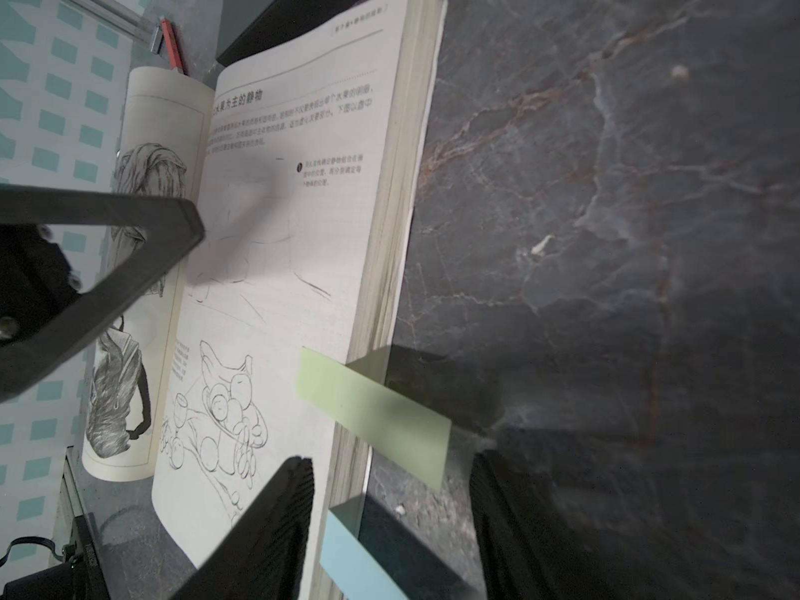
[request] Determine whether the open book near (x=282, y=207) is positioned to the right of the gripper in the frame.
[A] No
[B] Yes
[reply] [A] No
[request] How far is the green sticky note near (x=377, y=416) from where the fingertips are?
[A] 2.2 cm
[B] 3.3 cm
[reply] [A] 2.2 cm
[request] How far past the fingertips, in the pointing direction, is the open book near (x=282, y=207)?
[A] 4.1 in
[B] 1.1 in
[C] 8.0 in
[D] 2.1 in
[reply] [A] 4.1 in
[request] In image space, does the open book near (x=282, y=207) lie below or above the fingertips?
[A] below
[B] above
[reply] [B] above
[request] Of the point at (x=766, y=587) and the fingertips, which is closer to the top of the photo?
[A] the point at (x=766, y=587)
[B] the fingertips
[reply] [B] the fingertips
